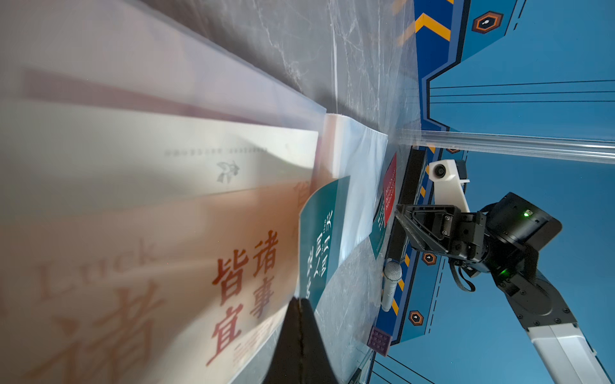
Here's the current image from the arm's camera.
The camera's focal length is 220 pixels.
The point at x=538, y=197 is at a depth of 64.6 cm.
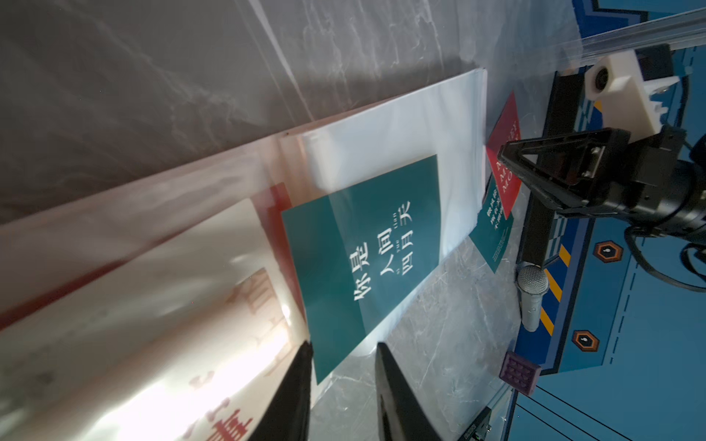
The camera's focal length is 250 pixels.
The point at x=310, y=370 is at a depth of 8.6 cm.
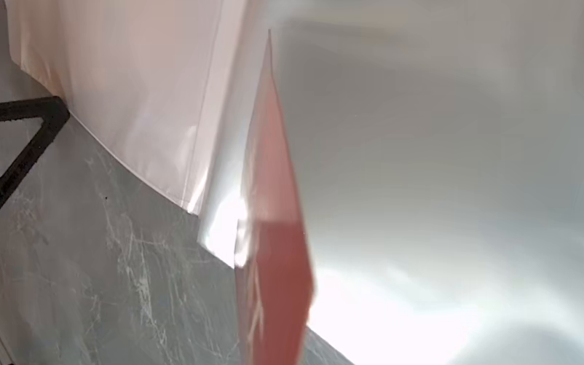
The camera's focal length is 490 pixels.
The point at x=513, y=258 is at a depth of 15.3 cm.
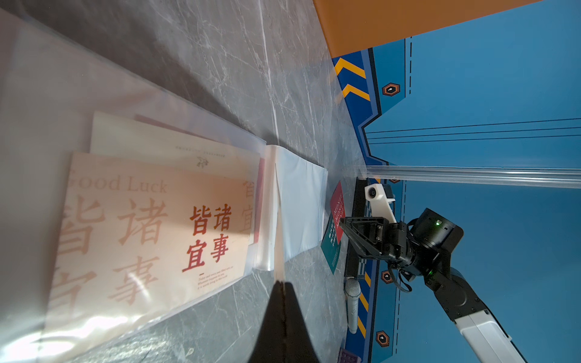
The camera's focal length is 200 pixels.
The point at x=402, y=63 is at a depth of 47.4 cm.
